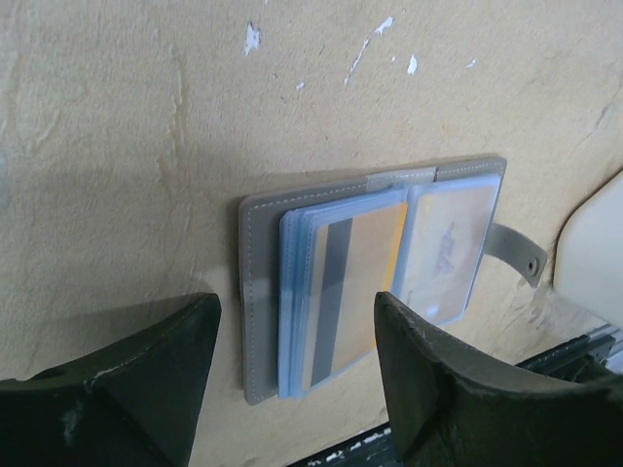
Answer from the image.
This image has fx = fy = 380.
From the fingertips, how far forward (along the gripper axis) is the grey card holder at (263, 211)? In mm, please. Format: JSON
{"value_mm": 23}
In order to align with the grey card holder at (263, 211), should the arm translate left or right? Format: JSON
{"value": "left"}
